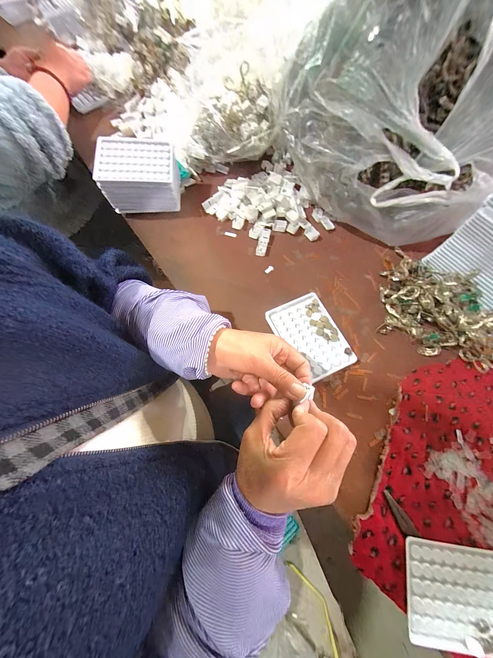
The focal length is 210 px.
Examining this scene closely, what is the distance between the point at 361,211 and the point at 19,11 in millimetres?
1595

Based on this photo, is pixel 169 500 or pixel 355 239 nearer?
pixel 169 500

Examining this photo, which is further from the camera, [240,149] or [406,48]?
[240,149]

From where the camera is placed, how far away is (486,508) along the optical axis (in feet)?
0.873

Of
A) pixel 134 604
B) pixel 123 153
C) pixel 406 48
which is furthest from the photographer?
pixel 123 153

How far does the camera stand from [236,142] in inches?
16.69

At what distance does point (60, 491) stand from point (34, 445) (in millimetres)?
40

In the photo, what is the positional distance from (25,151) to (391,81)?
2.206 feet

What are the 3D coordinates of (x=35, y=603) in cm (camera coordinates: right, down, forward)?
(-12.1, 15.7, 12.2)

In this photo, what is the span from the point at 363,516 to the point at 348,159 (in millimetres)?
493

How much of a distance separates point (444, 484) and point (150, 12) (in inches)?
53.42

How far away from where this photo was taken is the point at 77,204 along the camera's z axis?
2.103 feet

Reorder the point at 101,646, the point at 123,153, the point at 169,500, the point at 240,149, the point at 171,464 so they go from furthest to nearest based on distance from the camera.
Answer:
1. the point at 240,149
2. the point at 123,153
3. the point at 171,464
4. the point at 169,500
5. the point at 101,646

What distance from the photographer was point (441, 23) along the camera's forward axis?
0.269m

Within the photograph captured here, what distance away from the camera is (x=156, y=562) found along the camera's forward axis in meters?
0.171

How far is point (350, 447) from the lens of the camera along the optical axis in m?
0.181

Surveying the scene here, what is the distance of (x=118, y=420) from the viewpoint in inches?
8.88

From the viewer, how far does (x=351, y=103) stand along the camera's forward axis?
0.315m

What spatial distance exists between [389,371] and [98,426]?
1.270 feet

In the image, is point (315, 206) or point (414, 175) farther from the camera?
point (315, 206)

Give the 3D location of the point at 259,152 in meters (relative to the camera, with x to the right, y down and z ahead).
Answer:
(0.025, -0.352, 0.426)

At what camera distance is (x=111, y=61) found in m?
0.653

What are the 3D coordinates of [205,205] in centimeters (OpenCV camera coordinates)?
(-8.3, -25.4, 43.7)
